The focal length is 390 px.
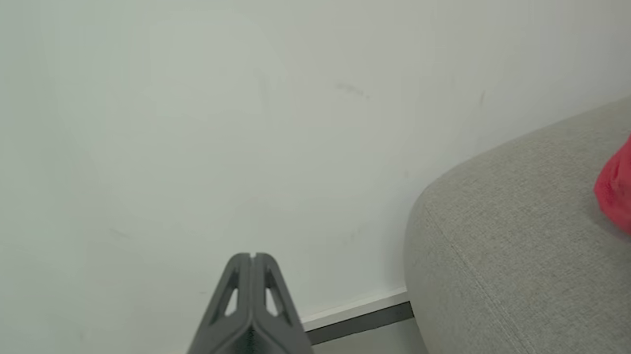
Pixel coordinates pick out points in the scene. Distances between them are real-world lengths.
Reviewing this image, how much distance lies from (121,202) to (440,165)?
0.48 metres

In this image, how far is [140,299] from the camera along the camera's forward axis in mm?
638

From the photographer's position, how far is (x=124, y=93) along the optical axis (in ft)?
1.65

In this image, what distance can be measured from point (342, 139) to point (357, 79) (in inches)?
3.22

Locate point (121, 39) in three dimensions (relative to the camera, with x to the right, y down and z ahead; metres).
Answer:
(-0.245, -0.177, 0.476)

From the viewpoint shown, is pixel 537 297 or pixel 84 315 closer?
pixel 537 297

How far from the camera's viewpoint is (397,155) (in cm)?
58.3

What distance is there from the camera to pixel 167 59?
1.616 feet

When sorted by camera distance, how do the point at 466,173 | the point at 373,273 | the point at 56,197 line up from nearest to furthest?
1. the point at 466,173
2. the point at 56,197
3. the point at 373,273

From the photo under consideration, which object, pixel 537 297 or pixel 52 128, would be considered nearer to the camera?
pixel 537 297

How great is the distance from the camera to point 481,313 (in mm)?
303

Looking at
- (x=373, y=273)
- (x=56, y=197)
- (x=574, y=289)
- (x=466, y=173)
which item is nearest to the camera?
(x=574, y=289)

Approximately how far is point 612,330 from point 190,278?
1.830 ft

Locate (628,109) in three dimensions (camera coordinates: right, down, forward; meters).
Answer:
(0.287, -0.062, 0.399)

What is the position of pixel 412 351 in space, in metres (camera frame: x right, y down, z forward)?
(0.155, 0.280, 0.630)

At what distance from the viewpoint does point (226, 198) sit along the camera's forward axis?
57.8cm

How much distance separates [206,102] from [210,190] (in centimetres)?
13.1

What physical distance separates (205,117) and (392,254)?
36.9cm

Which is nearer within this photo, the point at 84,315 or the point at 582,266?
the point at 582,266

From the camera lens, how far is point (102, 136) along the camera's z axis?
51.9cm

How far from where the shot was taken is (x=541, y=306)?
0.878ft

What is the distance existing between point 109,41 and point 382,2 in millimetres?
344

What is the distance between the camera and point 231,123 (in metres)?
0.54
